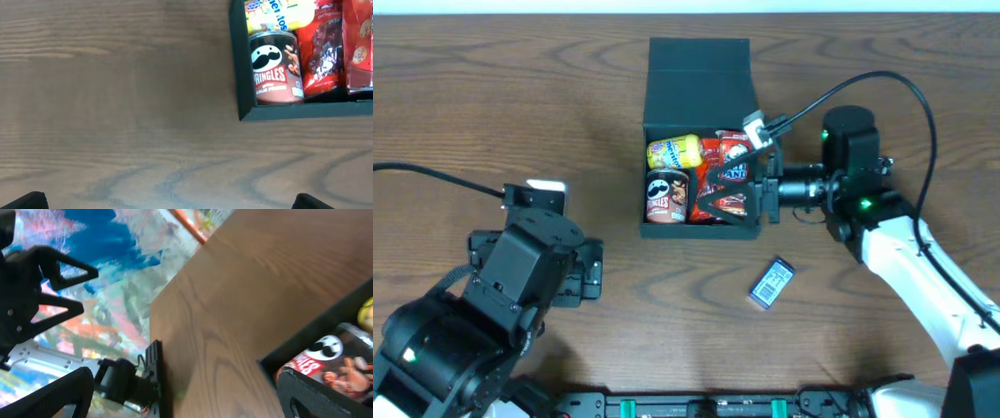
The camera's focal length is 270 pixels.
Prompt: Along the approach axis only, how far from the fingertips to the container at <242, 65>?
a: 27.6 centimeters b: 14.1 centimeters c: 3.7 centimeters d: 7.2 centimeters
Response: a

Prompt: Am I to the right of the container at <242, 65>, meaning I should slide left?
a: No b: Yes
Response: a

